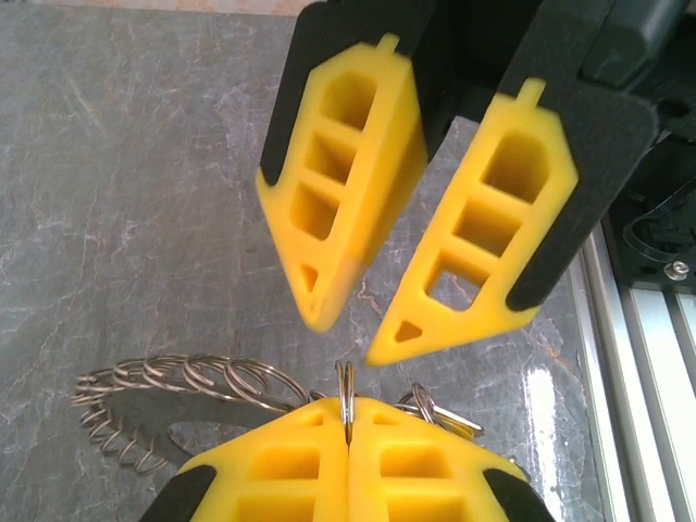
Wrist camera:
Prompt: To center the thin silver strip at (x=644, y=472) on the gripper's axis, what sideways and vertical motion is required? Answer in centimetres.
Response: 16.1 to the right, 13.1 down

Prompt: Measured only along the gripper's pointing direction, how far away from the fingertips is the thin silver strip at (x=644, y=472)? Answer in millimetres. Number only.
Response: 90

